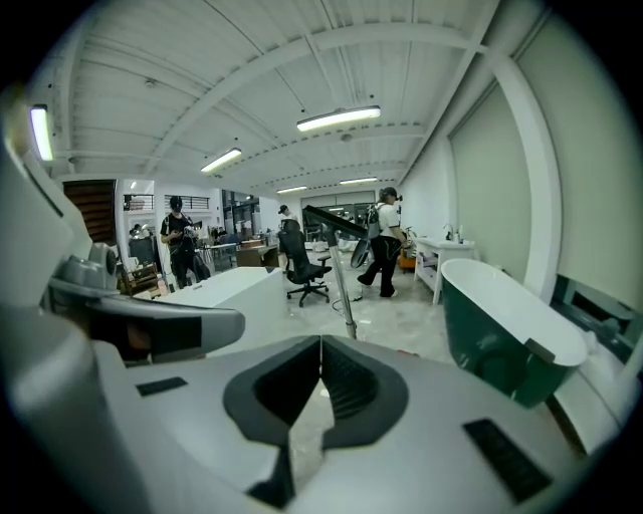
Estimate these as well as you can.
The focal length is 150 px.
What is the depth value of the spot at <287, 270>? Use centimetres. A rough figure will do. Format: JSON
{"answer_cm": 202}

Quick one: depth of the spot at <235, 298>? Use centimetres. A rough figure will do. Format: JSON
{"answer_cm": 107}

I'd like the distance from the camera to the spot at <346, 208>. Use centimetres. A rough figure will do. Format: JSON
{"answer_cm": 471}

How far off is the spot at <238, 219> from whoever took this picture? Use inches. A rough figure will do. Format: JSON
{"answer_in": 178}

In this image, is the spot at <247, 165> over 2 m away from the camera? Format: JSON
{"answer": true}

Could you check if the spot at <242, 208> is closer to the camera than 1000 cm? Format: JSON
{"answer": true}

